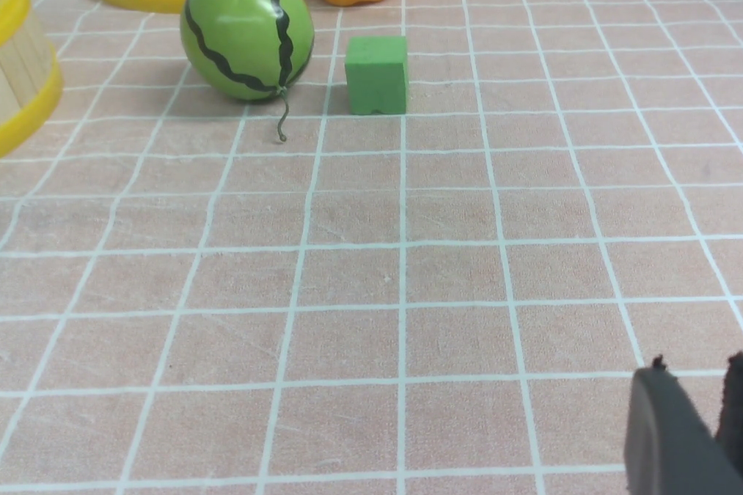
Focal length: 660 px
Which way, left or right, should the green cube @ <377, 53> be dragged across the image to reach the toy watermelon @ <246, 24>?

Left.

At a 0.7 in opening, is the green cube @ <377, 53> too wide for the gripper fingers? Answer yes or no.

Yes.

